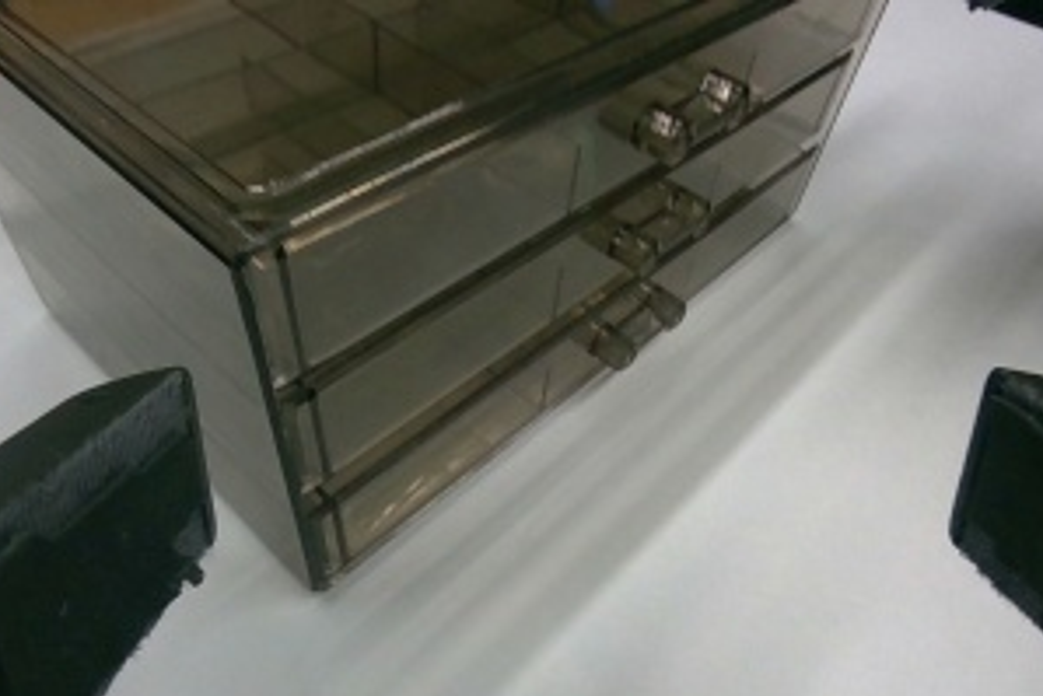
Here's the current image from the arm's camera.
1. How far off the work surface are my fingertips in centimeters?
9.5
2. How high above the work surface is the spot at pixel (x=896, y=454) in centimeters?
0.0
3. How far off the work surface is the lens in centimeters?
17.5
